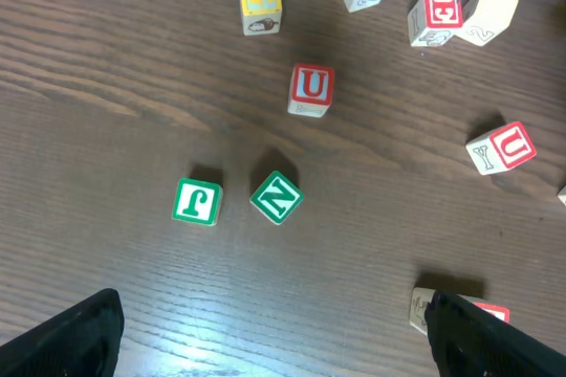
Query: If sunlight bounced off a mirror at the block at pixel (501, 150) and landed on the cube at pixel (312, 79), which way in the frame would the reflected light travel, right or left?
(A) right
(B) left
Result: B
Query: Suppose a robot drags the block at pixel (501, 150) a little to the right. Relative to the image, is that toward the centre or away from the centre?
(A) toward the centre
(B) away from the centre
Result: B
